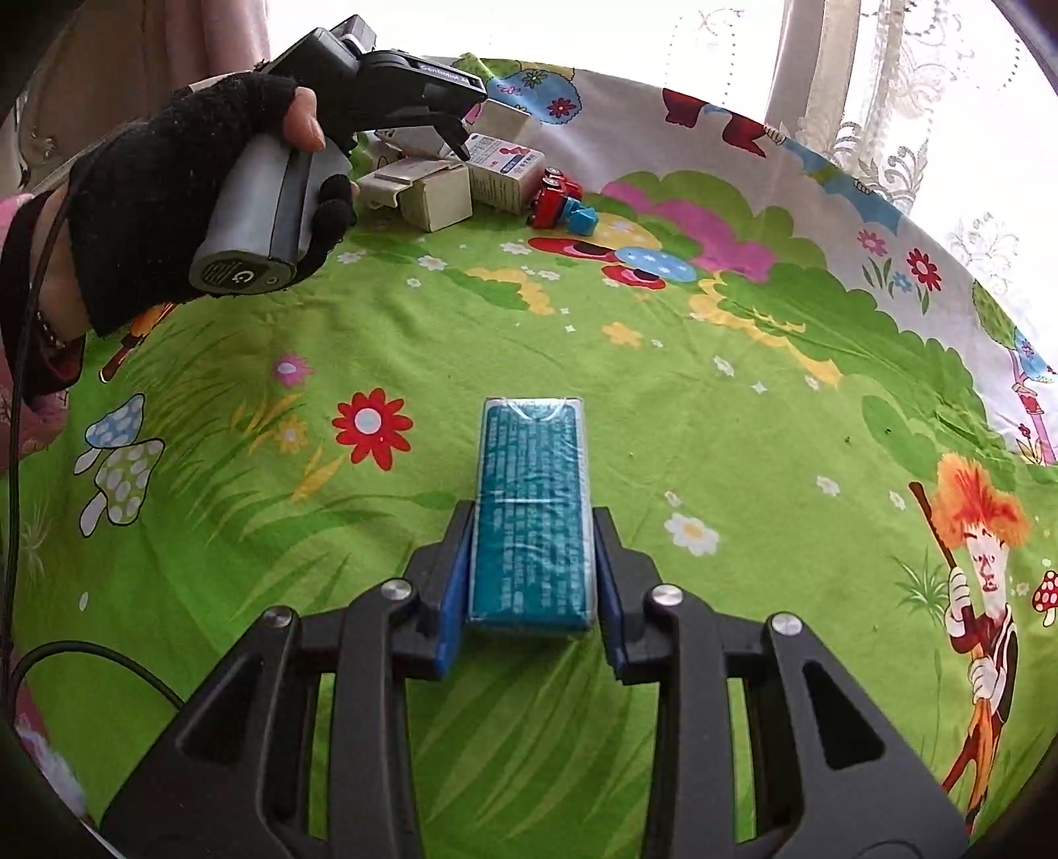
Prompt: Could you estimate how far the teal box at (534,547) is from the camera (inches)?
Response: Somewhere near 3.7 inches.

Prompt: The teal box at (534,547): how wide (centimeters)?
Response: The teal box at (534,547): about 2.9 centimeters.

